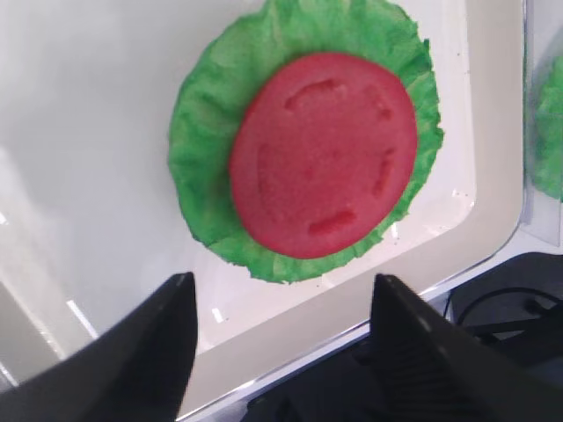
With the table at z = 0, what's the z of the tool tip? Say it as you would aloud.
Three inches
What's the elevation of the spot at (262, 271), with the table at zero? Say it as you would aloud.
One inch
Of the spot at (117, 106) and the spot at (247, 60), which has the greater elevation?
The spot at (247, 60)
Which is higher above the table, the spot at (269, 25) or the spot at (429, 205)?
The spot at (269, 25)
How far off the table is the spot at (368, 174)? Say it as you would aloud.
One inch
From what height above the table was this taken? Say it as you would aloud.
Seven inches
